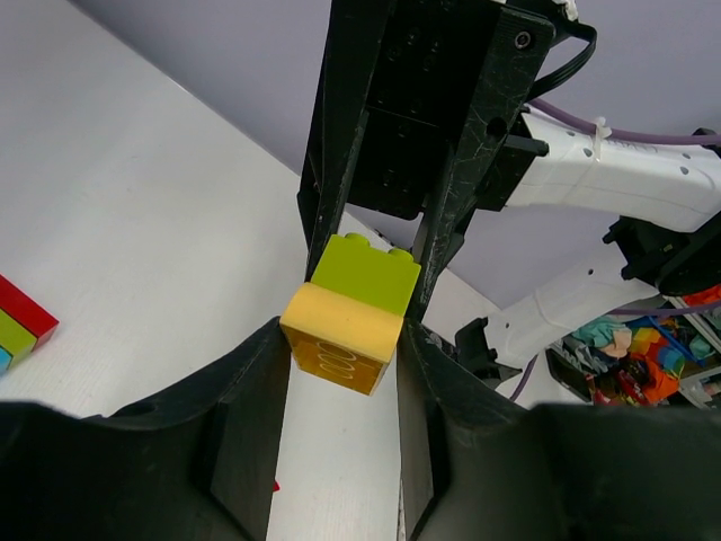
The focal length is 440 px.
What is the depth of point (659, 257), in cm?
39.4
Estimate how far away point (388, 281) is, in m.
0.133
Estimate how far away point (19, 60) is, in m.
0.477
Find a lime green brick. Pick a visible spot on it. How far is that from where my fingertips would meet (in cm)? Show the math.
Where the fingertips would meet: pixel (339, 327), depth ≈ 14.9 cm
Lime green brick: pixel (374, 276), depth ≈ 13.4 cm
Forward = object depth − fingertip depth = 13.4 − 14.9 = -1.5 cm
Right of the fingertips ≈ 1.1 cm
Down from the fingertips ≈ -1.7 cm
Distance = √(forward² + right² + down²) = √((-1.5)² + 1.1² + (-1.7)²) = 2.5 cm
